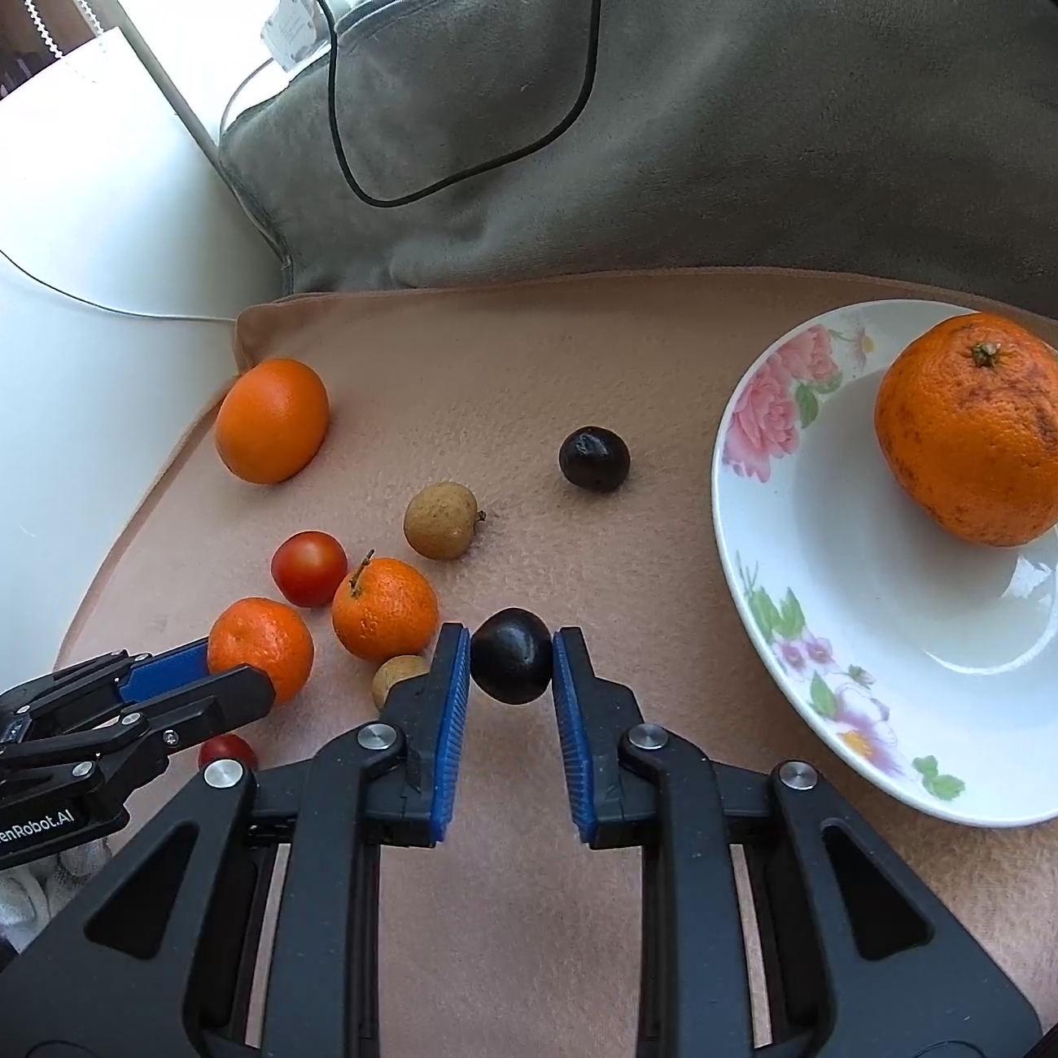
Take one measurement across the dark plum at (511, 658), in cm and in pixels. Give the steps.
Actual span: about 2.4 cm
Endpoints: (511, 608), (511, 705)
Span in pixels = 705 - 608 = 97 px
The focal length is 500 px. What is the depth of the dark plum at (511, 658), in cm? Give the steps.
Distance from the camera = focal length * actual span / span in pixels = 500 * 2.4 / 97 = 12.4 cm
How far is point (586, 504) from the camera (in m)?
0.180
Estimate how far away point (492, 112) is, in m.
0.184
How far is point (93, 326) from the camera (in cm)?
27.1
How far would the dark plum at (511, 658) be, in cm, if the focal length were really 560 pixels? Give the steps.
Distance from the camera = focal length * actual span / span in pixels = 560 * 2.4 / 97 = 13.9 cm
